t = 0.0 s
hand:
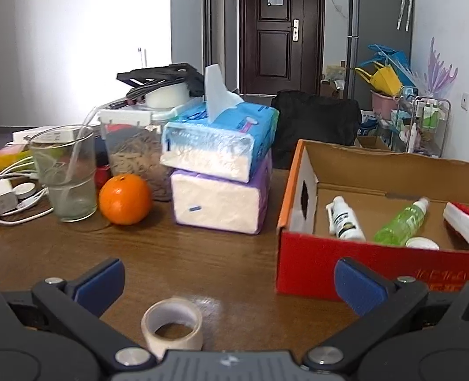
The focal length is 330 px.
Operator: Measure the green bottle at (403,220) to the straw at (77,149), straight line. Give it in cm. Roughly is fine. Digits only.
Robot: 38
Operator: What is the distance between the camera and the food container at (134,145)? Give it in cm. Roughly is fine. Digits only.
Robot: 40
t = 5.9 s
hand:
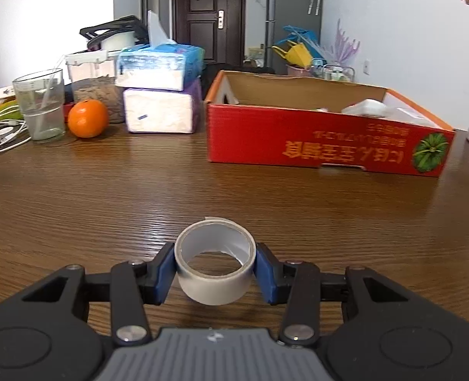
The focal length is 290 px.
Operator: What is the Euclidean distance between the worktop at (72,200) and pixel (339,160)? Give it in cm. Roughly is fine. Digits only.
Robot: 29
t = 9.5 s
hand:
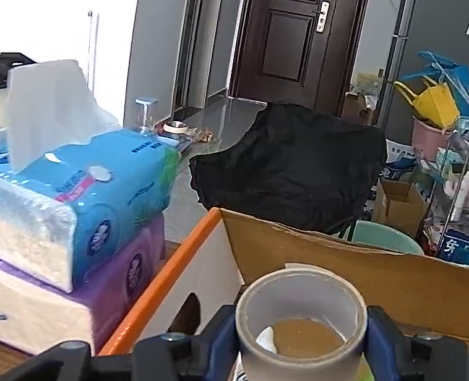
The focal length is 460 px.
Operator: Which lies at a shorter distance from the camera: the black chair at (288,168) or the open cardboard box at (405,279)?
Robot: open cardboard box
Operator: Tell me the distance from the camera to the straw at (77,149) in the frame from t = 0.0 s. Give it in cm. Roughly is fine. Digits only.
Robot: 35
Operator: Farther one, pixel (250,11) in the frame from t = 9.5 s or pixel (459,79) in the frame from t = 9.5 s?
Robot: pixel (250,11) in the frame from t = 9.5 s
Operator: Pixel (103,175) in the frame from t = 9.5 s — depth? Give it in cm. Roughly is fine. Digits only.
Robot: 26
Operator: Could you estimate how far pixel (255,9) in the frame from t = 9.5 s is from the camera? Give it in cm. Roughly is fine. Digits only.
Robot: 428
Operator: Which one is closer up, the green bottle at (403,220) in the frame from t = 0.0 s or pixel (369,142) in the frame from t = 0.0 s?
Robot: green bottle at (403,220) in the frame from t = 0.0 s
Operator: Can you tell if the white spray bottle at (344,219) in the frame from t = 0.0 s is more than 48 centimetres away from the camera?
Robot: No.
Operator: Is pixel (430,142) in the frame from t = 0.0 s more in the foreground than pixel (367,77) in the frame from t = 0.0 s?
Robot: Yes.
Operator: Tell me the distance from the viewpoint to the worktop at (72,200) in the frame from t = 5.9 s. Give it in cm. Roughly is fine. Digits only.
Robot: 25
